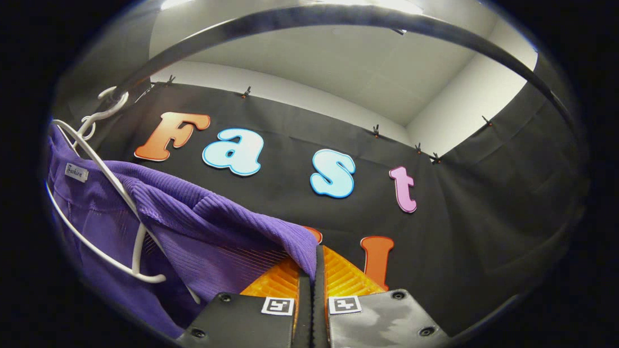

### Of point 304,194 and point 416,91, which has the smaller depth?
point 304,194

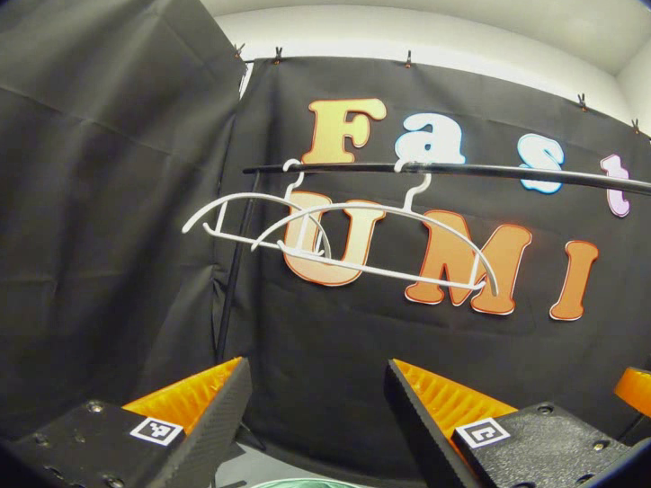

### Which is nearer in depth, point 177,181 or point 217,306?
point 177,181

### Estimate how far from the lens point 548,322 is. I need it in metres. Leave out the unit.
0.657

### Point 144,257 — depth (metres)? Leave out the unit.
0.644

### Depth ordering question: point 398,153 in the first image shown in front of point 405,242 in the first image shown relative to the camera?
Nope

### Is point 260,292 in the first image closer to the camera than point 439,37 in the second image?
Yep

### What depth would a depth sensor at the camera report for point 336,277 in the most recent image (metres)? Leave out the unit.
0.858

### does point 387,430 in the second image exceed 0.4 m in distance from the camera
Yep

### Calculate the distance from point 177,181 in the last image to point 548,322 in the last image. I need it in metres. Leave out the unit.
1.220

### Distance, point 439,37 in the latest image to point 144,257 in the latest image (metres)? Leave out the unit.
1.719

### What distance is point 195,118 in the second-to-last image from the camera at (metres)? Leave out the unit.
0.622

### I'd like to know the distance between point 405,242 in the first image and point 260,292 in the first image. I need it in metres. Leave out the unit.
0.756

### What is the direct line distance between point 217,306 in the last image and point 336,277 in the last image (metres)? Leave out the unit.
0.443

